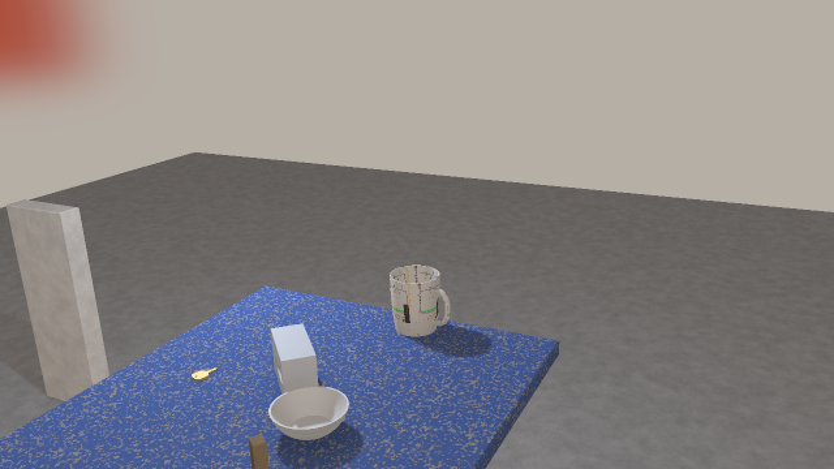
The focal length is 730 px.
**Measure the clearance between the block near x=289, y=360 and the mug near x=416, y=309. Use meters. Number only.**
0.18

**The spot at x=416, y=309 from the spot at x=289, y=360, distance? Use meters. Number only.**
0.28

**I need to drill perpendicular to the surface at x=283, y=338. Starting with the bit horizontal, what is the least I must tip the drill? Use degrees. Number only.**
90

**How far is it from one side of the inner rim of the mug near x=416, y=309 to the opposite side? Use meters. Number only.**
0.09

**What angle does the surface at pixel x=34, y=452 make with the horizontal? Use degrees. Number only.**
0

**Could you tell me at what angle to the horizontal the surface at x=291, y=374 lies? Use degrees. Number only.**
90

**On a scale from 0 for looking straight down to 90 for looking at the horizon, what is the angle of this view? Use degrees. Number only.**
71

